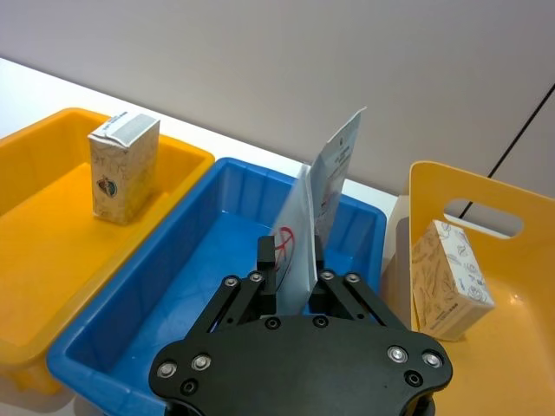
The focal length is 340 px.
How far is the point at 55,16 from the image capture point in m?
0.48

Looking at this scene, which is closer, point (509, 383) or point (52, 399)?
point (52, 399)

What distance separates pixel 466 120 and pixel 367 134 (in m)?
0.12

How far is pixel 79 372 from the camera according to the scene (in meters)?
0.17

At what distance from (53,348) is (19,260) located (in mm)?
149

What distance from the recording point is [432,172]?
33.2cm

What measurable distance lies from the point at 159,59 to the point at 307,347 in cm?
48.2

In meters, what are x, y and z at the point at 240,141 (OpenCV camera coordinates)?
(-0.058, -0.098, 0.514)

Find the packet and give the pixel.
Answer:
(335, 178)

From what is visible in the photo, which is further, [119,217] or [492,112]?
[492,112]

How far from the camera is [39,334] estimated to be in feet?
0.59

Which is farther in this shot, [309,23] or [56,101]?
[56,101]

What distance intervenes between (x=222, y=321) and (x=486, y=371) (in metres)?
0.29

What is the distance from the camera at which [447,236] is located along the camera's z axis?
32.8 centimetres

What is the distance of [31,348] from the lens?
0.17 m

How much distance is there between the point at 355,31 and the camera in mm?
386

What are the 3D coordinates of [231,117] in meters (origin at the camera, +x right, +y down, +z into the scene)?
(-0.069, -0.131, 0.502)

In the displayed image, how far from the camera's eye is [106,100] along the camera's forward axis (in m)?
0.52
